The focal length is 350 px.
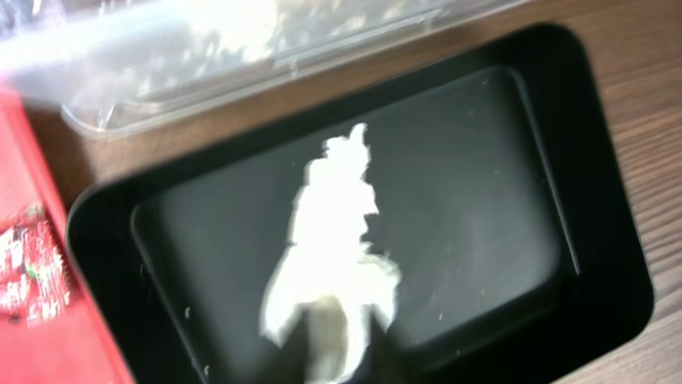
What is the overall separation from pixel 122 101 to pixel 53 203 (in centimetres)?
6.0

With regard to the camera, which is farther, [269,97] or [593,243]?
[593,243]

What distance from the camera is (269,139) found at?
0.182 meters

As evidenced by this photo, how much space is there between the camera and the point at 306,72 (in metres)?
0.197

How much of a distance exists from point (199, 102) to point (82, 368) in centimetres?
15.7

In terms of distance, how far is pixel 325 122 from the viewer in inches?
7.60

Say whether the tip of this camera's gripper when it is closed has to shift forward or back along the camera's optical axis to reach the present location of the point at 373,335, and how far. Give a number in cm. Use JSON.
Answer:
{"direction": "back", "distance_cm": 2.1}

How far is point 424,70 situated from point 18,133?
0.202 metres

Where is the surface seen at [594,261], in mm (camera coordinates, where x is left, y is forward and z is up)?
(-166, 222, -46)

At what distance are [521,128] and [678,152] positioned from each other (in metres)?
0.128

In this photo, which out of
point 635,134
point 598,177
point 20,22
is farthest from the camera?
point 635,134

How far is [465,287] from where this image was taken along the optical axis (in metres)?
0.223

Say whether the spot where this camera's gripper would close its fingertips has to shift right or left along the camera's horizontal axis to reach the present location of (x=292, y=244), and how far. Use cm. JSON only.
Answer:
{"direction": "left", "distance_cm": 2.6}

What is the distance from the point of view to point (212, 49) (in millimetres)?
185

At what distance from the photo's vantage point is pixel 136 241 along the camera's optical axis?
187 millimetres

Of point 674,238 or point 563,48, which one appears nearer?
point 563,48

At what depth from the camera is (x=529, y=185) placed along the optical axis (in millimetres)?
227

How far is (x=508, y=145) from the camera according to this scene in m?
0.223

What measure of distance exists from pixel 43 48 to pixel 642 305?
1.156 ft

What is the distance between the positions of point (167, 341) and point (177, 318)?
13 millimetres

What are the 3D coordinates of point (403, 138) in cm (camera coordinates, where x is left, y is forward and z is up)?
(-4.0, 21.0, 3.2)

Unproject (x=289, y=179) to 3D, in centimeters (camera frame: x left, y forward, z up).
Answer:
(2.8, 20.0, 0.6)

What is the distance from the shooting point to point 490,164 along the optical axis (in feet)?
0.725

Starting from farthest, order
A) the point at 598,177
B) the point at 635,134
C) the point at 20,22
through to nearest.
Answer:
the point at 635,134, the point at 598,177, the point at 20,22

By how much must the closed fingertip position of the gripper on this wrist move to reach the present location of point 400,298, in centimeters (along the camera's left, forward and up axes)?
(-3.9, 12.1, -3.2)

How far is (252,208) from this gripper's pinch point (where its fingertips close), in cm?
11.6
